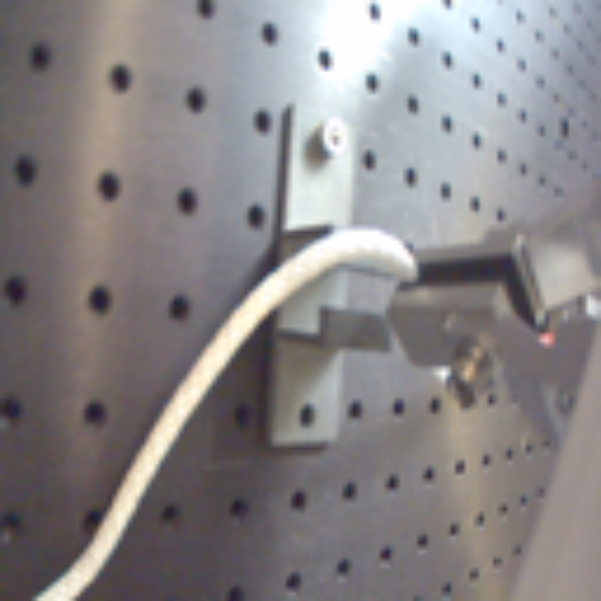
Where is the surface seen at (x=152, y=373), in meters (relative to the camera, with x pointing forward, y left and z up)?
(0.143, 0.046, -0.016)

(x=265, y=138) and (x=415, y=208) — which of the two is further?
(x=415, y=208)

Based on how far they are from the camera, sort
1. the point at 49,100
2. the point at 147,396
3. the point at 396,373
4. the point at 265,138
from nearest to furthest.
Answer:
1. the point at 49,100
2. the point at 147,396
3. the point at 265,138
4. the point at 396,373

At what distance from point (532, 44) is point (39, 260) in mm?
291

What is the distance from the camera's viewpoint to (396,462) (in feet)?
0.68

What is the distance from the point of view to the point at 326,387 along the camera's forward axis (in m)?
0.18

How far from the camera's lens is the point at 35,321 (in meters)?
0.12

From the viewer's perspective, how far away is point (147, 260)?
14.1 cm

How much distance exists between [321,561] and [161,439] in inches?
3.29

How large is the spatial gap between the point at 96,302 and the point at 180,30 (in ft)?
0.23

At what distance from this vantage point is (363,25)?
18.9cm

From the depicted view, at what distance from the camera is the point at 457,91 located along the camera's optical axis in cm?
22.7

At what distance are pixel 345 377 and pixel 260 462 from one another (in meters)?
0.04

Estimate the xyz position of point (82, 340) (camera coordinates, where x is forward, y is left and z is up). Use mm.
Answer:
(130, 63, -8)

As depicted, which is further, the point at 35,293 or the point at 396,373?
the point at 396,373

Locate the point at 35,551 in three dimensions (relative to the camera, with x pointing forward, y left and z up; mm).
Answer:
(121, 78, -54)

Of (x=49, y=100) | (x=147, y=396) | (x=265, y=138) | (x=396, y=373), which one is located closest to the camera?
(x=49, y=100)

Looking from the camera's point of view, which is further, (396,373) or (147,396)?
(396,373)

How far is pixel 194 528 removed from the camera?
0.15 m

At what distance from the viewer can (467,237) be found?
232 millimetres

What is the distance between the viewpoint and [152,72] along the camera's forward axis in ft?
0.46

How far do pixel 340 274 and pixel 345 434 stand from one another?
0.154ft

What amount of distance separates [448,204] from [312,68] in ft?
0.28
